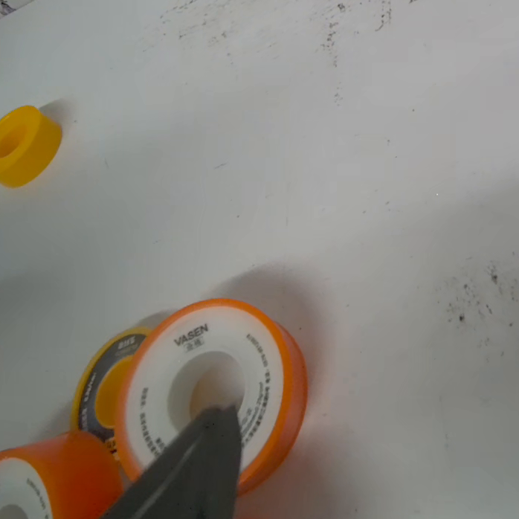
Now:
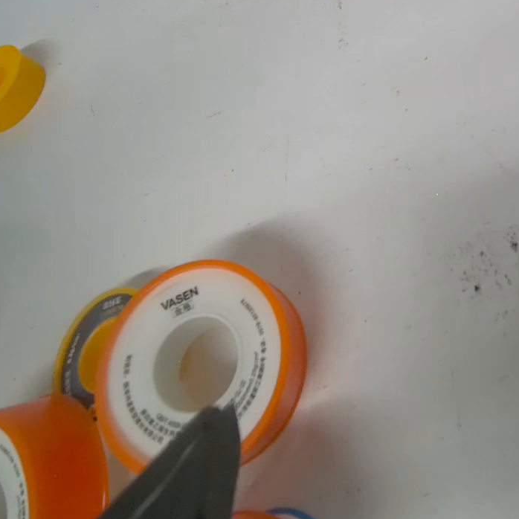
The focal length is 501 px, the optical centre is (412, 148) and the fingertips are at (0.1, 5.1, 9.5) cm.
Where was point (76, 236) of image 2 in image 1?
[90, 282]
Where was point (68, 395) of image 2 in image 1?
[85, 431]
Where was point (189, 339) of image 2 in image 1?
[199, 373]
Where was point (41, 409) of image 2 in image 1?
[59, 445]
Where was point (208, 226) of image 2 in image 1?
[214, 269]
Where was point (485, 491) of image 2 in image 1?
[472, 505]
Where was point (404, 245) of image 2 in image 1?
[395, 280]
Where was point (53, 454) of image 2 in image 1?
[74, 485]
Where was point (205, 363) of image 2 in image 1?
[214, 395]
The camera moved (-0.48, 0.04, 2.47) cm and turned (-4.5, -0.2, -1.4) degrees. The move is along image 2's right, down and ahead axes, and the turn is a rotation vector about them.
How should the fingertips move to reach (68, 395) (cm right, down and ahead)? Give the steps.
In image 1: (85, 431)
Lens distortion: small
Corrected for the turn = (85, 431) rotated by (4.5, 0.2, 1.4) degrees = (94, 373)
Parallax in x = 94 - 68 = 26 px
Pixels from centre = 94 - 412 = -318 px
Depth = (focal length × move right - pixels from centre × move ahead) / parallax = (501 × (-0.48) - (-318) × 2.47) / 26 = (-240.48 - (-785.46)) / 26 = 544.98 / 26 = 21.0 cm
Right of the camera ≈ -14.5 cm
Down from the camera ≈ 9.7 cm
From the fingertips = (right, down, depth) - fingertips = (-14.5, 9.7, 21.0) - (0.1, 5.1, 9.5) = (-14.6, 4.6, 11.5) cm
Between the fingers? no
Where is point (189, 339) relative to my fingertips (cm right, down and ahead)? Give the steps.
In image 1: (199, 373)
Lens distortion: small, but non-square pixels can throw off triangulation
Depth by eye ≈ 19.9 cm
Right of the camera ≈ -8.9 cm
Down from the camera ≈ 7.1 cm
From the fingertips = (right, down, depth) - fingertips = (-8.9, 7.1, 19.9) - (0.1, 5.1, 9.5) = (-9.0, 2.0, 10.4) cm
Between the fingers? no
